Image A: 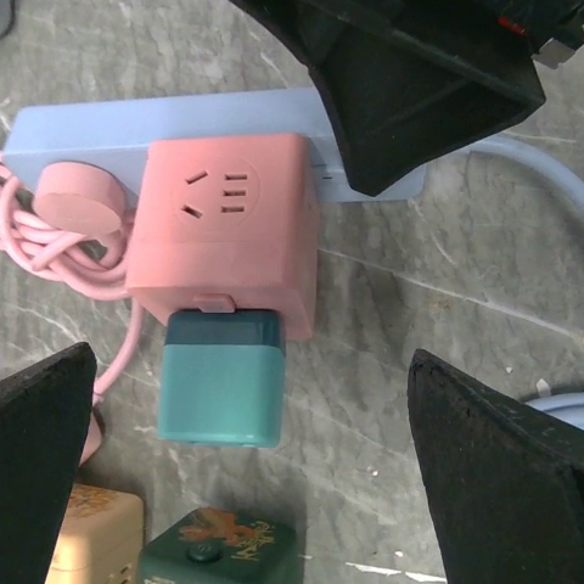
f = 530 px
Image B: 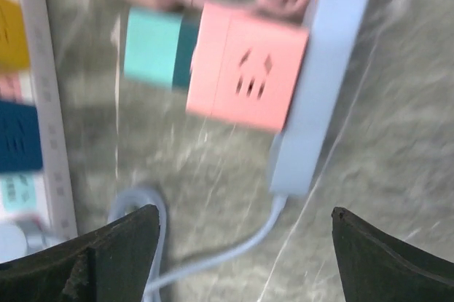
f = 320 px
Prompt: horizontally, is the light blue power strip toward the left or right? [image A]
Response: Left

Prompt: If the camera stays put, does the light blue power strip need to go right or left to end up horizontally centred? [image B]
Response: Left

